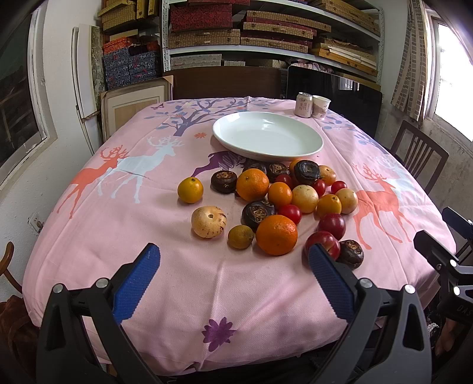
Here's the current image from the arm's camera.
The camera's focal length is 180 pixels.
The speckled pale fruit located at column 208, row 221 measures 4.1cm across.
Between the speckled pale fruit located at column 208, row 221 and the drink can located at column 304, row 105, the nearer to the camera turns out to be the speckled pale fruit.
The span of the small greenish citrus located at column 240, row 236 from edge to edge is 2.8cm.
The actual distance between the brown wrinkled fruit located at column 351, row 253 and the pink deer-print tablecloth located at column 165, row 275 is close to 20.5cm.
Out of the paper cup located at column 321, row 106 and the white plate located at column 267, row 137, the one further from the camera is the paper cup.
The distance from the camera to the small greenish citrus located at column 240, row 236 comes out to 19.8cm.
